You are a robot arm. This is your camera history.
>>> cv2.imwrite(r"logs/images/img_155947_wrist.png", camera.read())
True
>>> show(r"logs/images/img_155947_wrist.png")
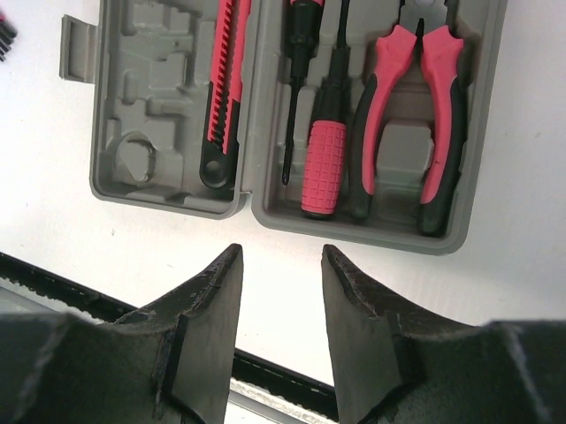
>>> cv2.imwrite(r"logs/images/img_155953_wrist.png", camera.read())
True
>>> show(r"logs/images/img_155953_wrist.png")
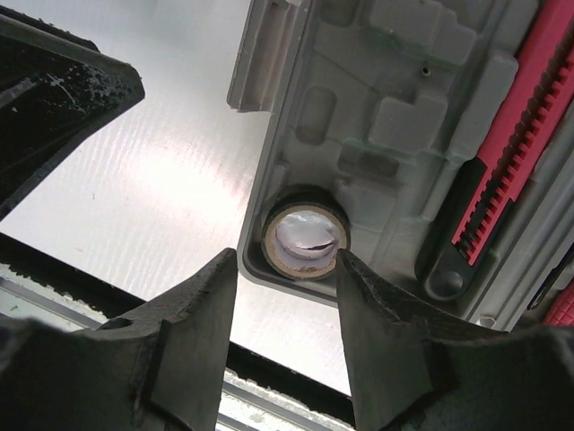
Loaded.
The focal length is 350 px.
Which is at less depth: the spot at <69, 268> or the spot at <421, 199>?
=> the spot at <421, 199>
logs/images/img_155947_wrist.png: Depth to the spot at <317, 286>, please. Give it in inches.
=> 9.0 inches
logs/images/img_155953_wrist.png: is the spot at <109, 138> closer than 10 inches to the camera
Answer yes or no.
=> yes
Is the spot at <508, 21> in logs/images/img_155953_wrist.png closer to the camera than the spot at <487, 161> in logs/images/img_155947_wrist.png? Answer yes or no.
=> yes
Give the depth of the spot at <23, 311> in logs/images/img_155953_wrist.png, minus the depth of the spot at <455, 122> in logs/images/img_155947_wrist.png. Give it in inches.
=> 2.1 inches
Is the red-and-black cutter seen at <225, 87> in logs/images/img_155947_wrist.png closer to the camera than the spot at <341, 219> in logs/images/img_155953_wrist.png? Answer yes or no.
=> no
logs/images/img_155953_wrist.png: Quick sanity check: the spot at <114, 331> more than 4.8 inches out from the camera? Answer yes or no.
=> no
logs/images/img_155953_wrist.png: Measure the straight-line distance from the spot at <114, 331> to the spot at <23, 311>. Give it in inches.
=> 8.7 inches
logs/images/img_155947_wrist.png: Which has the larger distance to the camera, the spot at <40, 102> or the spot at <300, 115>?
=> the spot at <40, 102>
